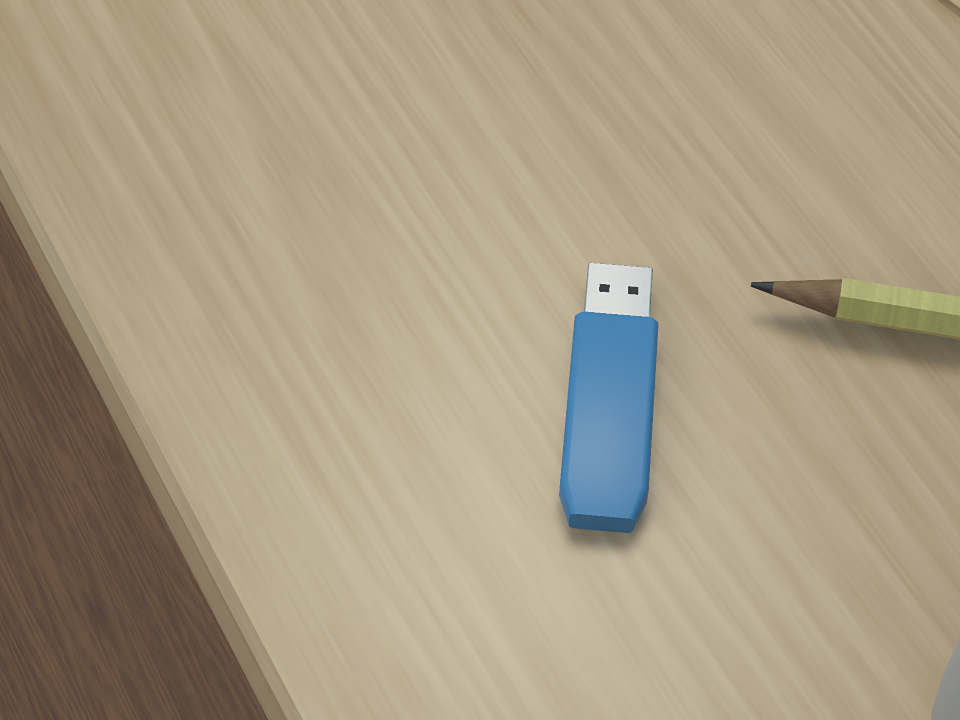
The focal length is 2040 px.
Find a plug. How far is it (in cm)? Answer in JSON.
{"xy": [610, 401], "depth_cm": 35.8}
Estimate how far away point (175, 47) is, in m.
0.413
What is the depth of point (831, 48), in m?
0.414
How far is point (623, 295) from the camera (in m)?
0.372
